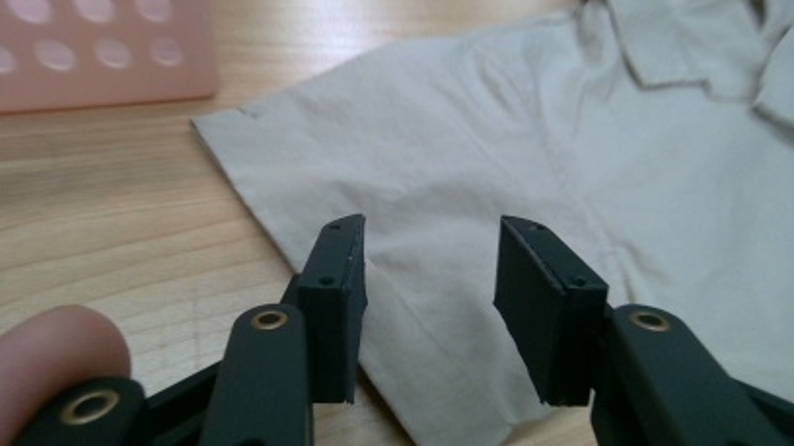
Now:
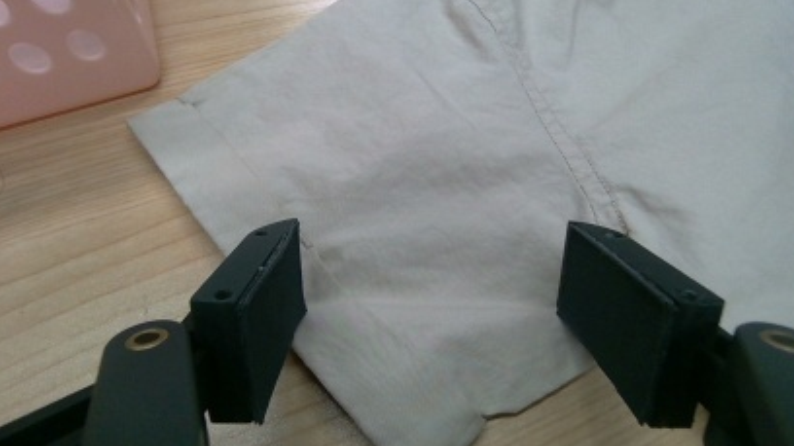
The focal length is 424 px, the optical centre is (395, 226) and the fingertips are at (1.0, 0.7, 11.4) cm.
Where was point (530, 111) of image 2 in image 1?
[549, 169]
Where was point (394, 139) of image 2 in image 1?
[436, 171]
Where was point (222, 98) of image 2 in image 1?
[279, 114]
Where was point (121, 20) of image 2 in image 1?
[203, 36]
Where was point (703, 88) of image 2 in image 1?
[681, 176]
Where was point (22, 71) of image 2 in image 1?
[101, 62]
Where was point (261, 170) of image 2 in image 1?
[317, 182]
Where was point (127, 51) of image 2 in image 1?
[198, 63]
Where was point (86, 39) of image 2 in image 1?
[168, 47]
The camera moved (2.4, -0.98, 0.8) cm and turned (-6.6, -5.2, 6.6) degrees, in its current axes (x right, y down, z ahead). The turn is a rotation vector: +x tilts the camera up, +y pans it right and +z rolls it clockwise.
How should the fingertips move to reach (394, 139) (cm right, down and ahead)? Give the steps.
Match in image 1: (436, 171)
Lens distortion: small
Without the rotation = (436, 171) rotated by (6.6, 5.2, -6.6) degrees = (467, 113)
Parallax in x = 467 - 394 = 73 px
Pixels from centre = 467 - 395 = 72 px
Depth = (focal length · move right - pixels from centre · move ahead) / parallax = (424 · 2.4 - 72 · 0.8) / 73 = (1017.6 - 57.6) / 73 = 960 / 73 = 13.2 cm
Right of the camera = (x - centre x) · depth / focal length = (394 - 395) · 13.2 / 424 = 0.0 cm
Down from the camera = (y - centre y) · depth / focal length = (139 - 226) · 13.2 / 424 = -2.7 cm
Offset = (right, down, depth) - fingertips = (0.0, -2.7, 13.2) - (1.0, 0.7, 11.4) = (-1.0, -3.4, 1.8) cm
If I closed now, would that point be between the fingertips? no
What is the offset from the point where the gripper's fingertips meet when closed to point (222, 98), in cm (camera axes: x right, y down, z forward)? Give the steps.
Match in image 1: (279, 114)
Lens distortion: small
Without the rotation = (279, 114) rotated by (6.6, 5.2, -6.6) degrees = (301, 75)
Parallax in x = 301 - 222 = 79 px
Pixels from centre = 301 - 395 = -94 px
Depth = (focal length · move right - pixels from centre · move ahead) / parallax = (424 · 2.4 - (-94) · 0.8) / 79 = (1017.6 - (-75.2)) / 79 = 1092.8 / 79 = 13.8 cm
Right of the camera = (x - centre x) · depth / focal length = (222 - 395) · 13.8 / 424 = -5.6 cm
Down from the camera = (y - centre y) · depth / focal length = (98 - 226) · 13.8 / 424 = -4.2 cm
Offset = (right, down, depth) - fingertips = (-5.6, -4.2, 13.8) - (1.0, 0.7, 11.4) = (-6.6, -4.9, 2.4) cm
If I closed now, would that point be between the fingertips? no
